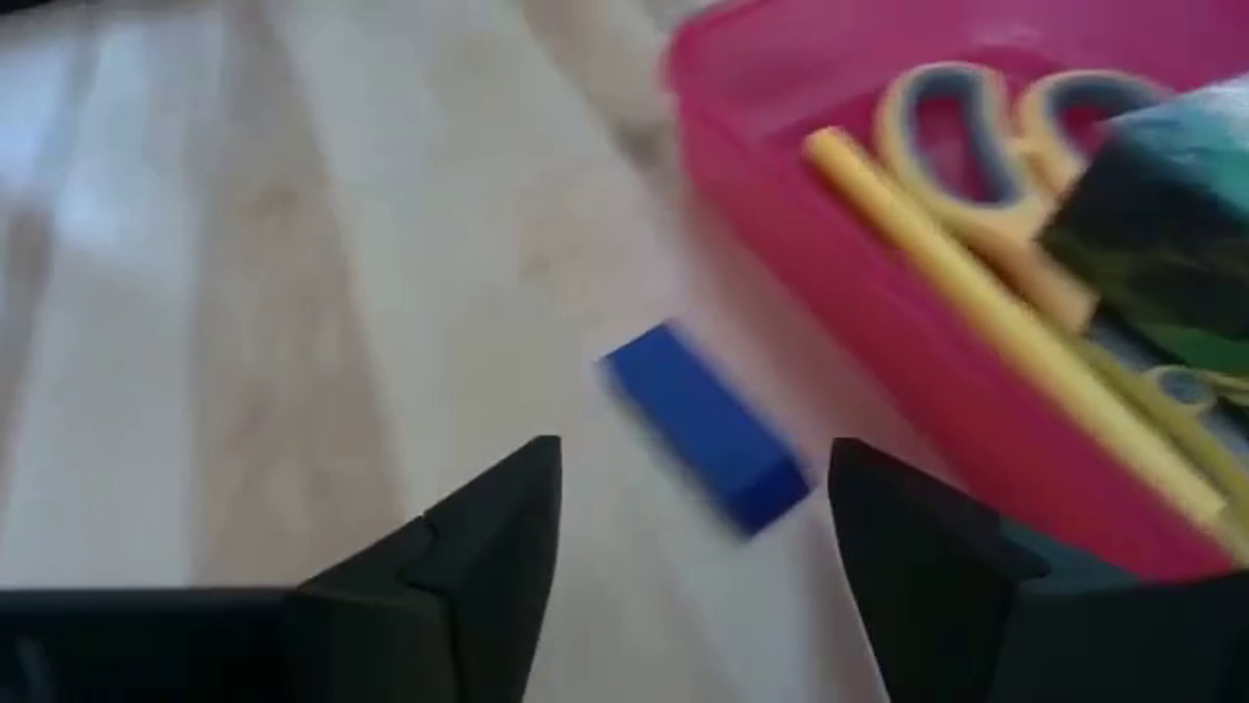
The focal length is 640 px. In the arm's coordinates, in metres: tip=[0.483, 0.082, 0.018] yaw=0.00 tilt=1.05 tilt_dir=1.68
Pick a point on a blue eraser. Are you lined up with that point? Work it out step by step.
Blue eraser: pixel (705, 424)
Spot straight below the gripper: (704, 525)
Gap right in the picture: about 0.002 m
Gap up in the picture: about 0.022 m
Picture right, in the arm's axes = (cos(yaw), sin(yaw)) = (cos(0.00), sin(0.00)) = (1.000, 0.000)
Picture up, in the arm's axes = (-sin(yaw), cos(yaw)) = (0.000, 1.000)
Move = gap right * picture right + gap up * picture up = 0.002 * (1.000, 0.000) + 0.022 * (0.000, 1.000) = (0.002, 0.022) m
Goal = tip + move = (0.483, 0.082) + (0.002, 0.022) = (0.485, 0.104) m
Length of the move = sqrt(0.002^2 + 0.022^2) = 0.022 m
Lined up (within 0.02 m)? 0.022 >= 0.02, so no
